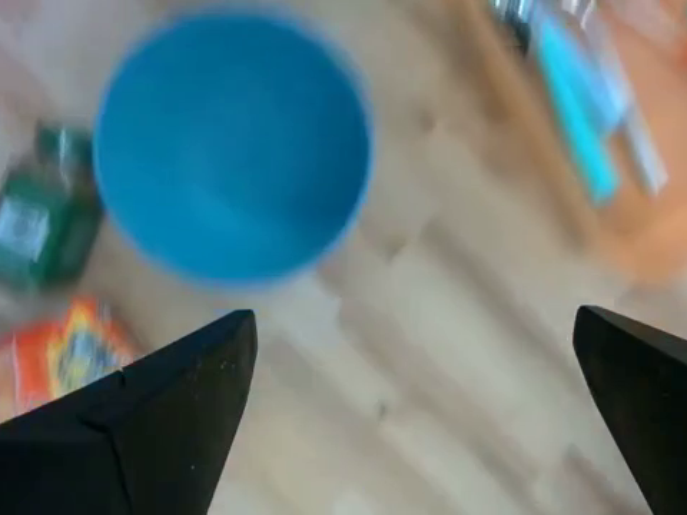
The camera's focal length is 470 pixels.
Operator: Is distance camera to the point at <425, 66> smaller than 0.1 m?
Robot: No.
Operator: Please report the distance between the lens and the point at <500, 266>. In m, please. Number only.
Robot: 0.312
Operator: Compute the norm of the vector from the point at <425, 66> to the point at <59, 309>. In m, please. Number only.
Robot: 0.303
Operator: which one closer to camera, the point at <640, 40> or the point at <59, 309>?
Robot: point at <640, 40>
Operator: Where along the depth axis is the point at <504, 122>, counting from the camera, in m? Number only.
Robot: 0.306
